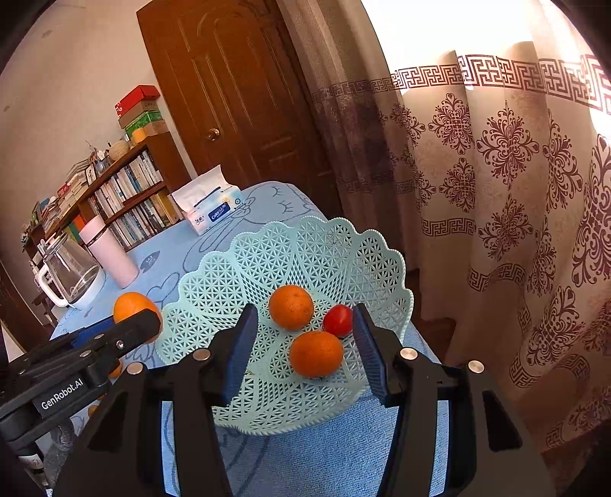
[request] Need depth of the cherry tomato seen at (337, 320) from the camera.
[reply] 18 centimetres.
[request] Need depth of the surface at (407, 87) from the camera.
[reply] 38 centimetres.
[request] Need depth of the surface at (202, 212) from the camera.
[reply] 44 centimetres.
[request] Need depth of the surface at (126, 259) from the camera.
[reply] 40 centimetres.
